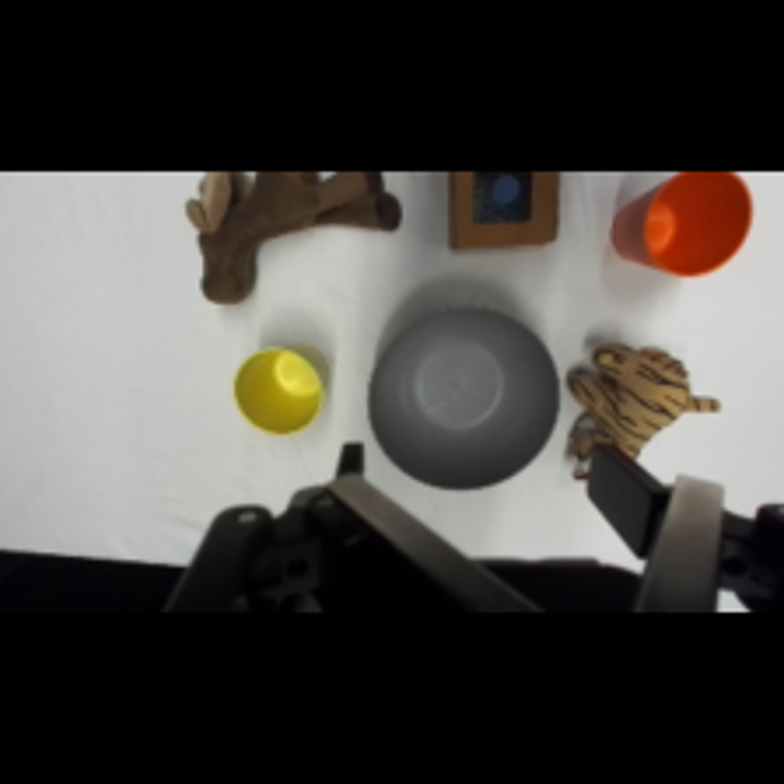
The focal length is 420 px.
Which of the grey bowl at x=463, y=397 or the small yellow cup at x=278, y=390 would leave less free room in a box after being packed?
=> the grey bowl
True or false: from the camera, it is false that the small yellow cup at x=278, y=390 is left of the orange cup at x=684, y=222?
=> false
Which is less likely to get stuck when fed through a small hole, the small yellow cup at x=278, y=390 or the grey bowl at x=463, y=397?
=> the small yellow cup
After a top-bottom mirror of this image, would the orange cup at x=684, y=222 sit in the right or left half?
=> right
